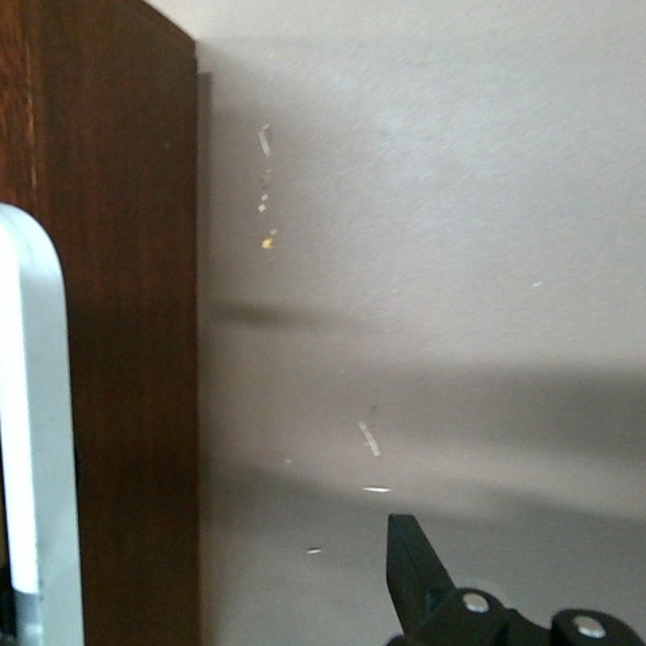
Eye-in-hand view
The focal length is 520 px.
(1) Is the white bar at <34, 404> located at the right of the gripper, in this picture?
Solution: no
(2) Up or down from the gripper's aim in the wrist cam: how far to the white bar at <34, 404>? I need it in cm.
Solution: 5.1 cm up
